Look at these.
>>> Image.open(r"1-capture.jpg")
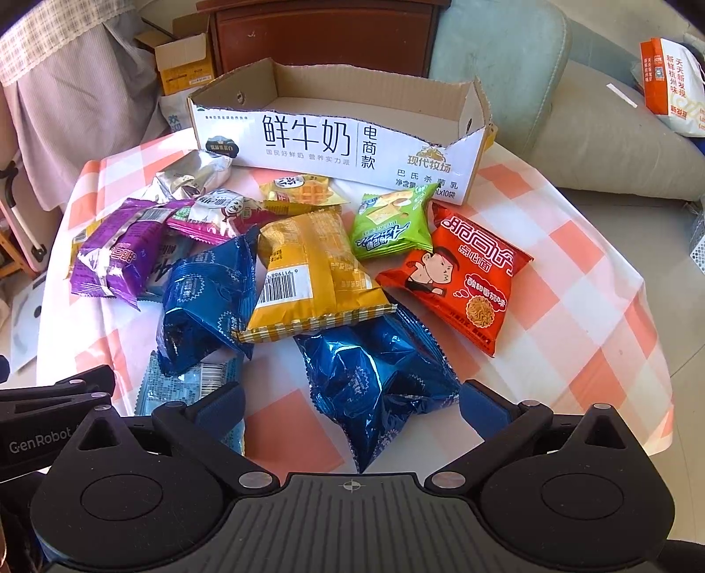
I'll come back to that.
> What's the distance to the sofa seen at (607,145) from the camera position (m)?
The camera sees the sofa seen at (607,145) at a depth of 0.488 m.
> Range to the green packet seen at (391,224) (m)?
The distance between the lens and the green packet seen at (391,224) is 0.232 m.
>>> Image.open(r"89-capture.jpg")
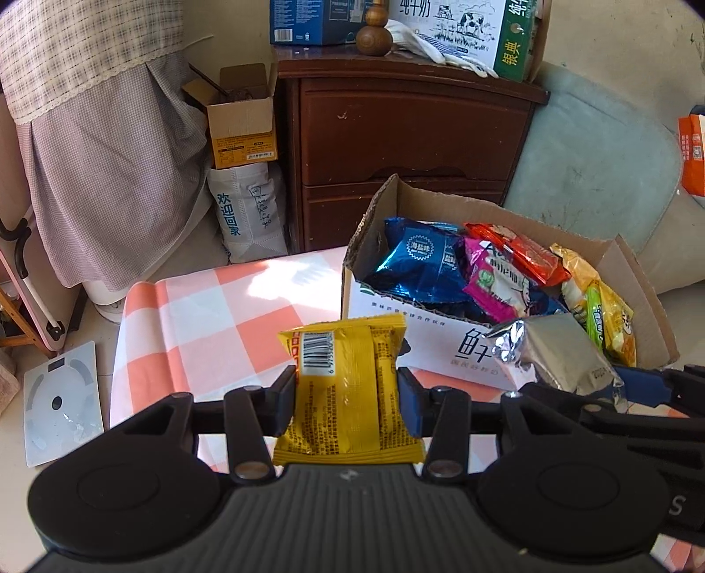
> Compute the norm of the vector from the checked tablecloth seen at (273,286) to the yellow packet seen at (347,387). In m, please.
The Euclidean distance from the checked tablecloth seen at (273,286) to the yellow packet seen at (347,387) measures 0.195 m.
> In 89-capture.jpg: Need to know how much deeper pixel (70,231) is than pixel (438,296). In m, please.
Relative to the camera, pixel (70,231) is deeper than pixel (438,296) by 0.179 m.
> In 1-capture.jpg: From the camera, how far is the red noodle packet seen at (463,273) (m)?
Looking through the camera, the red noodle packet seen at (463,273) is about 0.218 m away.
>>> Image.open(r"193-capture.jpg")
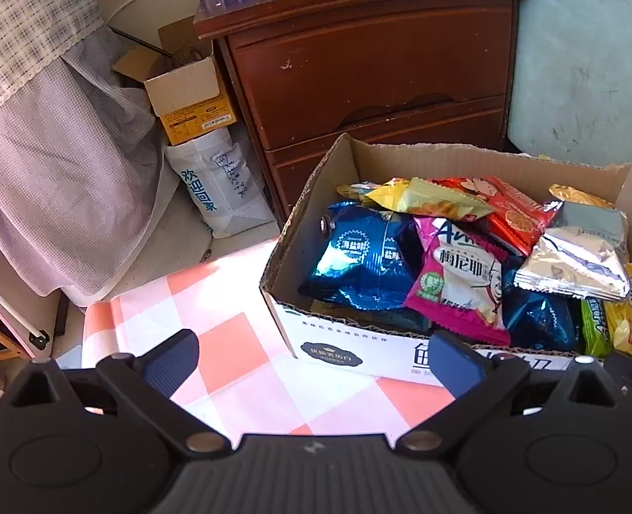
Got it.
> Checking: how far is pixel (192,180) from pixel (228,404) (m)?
Taking depth into account, pixel (192,180) and pixel (228,404) are 0.522 m apart.
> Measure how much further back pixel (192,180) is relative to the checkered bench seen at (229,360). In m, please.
The extra depth of pixel (192,180) over the checkered bench seen at (229,360) is 0.398 m.
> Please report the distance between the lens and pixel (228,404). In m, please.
Pixel (228,404) sits 0.252 m from the camera.
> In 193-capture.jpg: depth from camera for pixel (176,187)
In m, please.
The depth of pixel (176,187) is 0.691 m.
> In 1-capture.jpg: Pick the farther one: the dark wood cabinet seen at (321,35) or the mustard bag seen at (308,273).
Of the dark wood cabinet seen at (321,35) and the mustard bag seen at (308,273), the camera is farther from the dark wood cabinet.
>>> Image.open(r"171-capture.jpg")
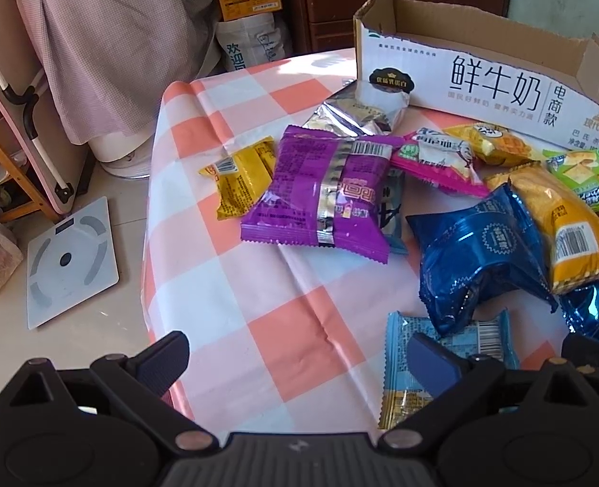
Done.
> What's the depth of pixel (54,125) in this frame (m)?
From the viewpoint of this photo, pixel (54,125) is 0.631 m away.
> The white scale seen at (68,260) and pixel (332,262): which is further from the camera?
Of the two, the white scale seen at (68,260) and pixel (332,262), the farther is the white scale seen at (68,260).
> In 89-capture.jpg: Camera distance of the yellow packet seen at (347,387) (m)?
As far as I can tell, the yellow packet seen at (347,387) is 0.137 m from the camera.
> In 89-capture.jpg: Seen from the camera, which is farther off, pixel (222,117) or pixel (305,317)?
Comparing pixel (305,317) and pixel (222,117), the more distant object is pixel (222,117).
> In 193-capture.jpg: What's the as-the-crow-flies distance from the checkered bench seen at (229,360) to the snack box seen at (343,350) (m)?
The segment joining the checkered bench seen at (229,360) and the snack box seen at (343,350) has a length of 0.101 m.
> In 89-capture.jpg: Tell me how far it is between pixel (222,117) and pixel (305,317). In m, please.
The actual distance between pixel (222,117) and pixel (305,317) is close to 0.443 m.
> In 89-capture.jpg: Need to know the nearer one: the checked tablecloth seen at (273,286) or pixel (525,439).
Checking the checked tablecloth seen at (273,286) against pixel (525,439), the one with less depth is pixel (525,439).
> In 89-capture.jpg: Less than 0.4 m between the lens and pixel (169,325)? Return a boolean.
True
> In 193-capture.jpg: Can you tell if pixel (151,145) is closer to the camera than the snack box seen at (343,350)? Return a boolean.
False
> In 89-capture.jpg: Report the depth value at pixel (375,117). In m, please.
The scene depth at pixel (375,117) is 0.455 m.
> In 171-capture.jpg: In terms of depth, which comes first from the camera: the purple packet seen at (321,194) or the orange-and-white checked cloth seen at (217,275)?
Between the purple packet seen at (321,194) and the orange-and-white checked cloth seen at (217,275), the lens is nearest to the purple packet.
